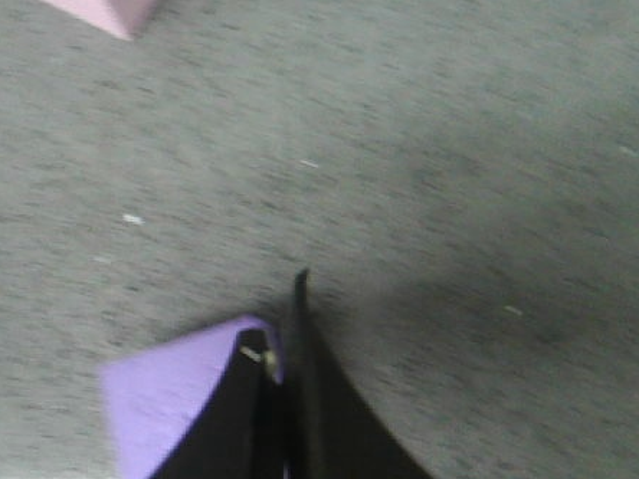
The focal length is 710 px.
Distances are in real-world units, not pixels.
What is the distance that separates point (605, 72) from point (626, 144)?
35 mm

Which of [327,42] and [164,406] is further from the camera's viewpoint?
[327,42]

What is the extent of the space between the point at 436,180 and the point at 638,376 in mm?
113

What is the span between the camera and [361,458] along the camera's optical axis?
0.079 meters

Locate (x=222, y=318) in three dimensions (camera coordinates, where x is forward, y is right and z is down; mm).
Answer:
(311, -43, 35)

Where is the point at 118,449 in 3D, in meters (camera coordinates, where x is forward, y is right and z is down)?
(0.245, -0.069, 0.072)

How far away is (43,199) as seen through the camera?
1.052 feet

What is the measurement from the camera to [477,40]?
33.2 cm

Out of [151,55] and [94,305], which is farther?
[151,55]

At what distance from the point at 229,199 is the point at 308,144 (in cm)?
4.4

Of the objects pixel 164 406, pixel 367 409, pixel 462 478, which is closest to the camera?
pixel 367 409

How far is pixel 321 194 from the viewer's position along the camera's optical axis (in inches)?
12.61

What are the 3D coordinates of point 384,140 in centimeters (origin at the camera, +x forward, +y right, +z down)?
(32.4, 3.0, -4.5)

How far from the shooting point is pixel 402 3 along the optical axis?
336 mm

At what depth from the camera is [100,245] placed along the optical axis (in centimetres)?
31.7

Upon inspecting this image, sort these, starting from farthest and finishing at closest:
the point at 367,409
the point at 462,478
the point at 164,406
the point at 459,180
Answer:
the point at 459,180 > the point at 462,478 > the point at 164,406 > the point at 367,409

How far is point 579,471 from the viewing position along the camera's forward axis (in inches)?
11.86

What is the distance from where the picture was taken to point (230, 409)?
0.088 meters

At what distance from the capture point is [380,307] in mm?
312

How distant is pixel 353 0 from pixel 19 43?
165mm

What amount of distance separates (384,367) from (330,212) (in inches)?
2.78

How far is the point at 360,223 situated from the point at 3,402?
0.174 metres

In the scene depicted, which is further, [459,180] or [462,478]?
[459,180]
